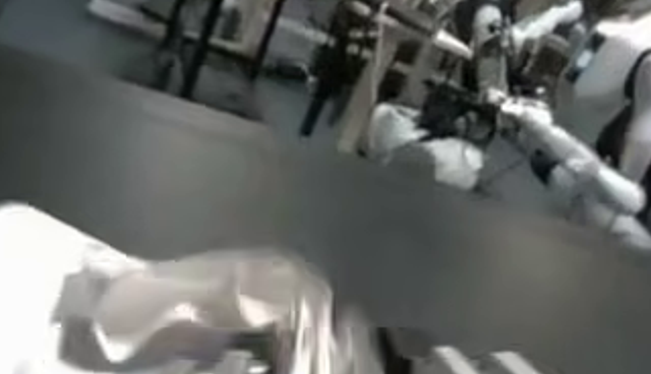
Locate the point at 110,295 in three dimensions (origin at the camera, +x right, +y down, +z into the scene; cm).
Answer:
(-10.2, 5.2, 31.5)

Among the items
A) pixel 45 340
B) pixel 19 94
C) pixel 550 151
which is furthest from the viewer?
pixel 550 151

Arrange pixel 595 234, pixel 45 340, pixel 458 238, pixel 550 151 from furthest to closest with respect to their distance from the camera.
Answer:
pixel 550 151, pixel 595 234, pixel 458 238, pixel 45 340

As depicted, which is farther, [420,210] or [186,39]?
[186,39]

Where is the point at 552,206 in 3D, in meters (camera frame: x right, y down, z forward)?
(0.690, 0.059, 2.059)

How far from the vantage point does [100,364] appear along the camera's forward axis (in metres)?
0.283

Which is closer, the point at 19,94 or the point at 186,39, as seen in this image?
the point at 19,94

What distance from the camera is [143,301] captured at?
313 mm

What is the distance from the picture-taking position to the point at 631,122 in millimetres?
1831

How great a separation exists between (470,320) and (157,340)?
249 millimetres

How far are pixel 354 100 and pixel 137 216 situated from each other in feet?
4.904

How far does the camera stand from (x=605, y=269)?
0.675 metres

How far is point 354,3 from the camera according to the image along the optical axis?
1677 millimetres

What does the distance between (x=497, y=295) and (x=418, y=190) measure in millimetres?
157

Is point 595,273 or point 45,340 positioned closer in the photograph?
point 45,340

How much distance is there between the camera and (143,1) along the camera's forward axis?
397.3cm

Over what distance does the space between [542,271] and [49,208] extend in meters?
0.422

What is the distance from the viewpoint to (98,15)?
11.447ft

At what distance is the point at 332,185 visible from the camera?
574 mm

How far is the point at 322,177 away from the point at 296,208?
0.258ft

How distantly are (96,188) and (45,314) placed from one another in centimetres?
14.1

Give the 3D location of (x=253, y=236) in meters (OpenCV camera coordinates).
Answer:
(-0.049, 0.033, 0.449)

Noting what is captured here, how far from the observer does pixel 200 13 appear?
384.0 cm
